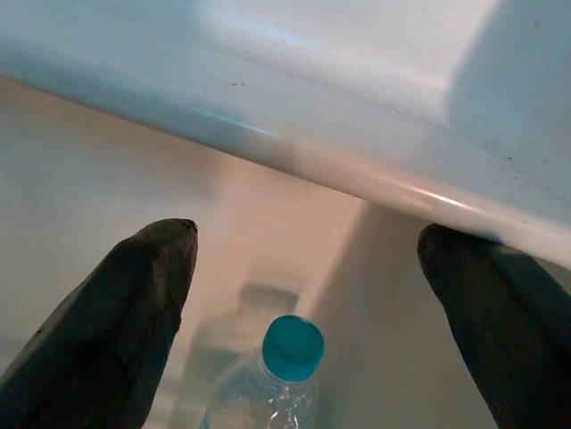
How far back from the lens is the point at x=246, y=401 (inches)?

It's 7.6 in away.

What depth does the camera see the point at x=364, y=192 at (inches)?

It's 2.7 in away.

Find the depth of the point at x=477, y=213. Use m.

0.071 m or so.

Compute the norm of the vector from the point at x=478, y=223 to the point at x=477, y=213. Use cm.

It comes to 0.2 cm.

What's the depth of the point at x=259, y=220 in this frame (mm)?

171 mm, roughly.

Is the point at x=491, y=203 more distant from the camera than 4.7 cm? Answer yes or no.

yes

